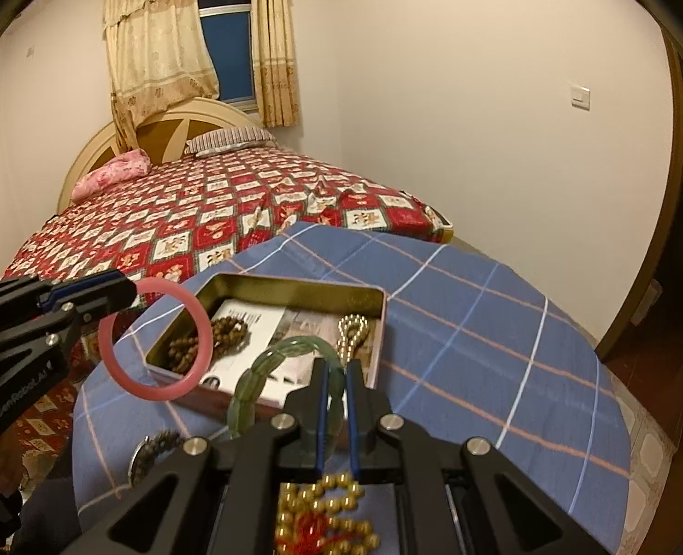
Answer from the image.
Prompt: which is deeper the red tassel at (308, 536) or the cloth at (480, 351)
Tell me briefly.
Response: I think the cloth.

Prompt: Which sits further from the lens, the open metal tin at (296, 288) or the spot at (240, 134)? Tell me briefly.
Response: The spot at (240, 134) lies farther out.

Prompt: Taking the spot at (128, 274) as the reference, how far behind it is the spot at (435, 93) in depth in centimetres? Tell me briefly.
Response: By about 93.3 cm.

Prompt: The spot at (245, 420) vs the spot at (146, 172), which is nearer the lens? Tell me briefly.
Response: That's the spot at (245, 420).

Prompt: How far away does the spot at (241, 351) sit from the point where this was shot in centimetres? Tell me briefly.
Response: 27.2 cm or so.

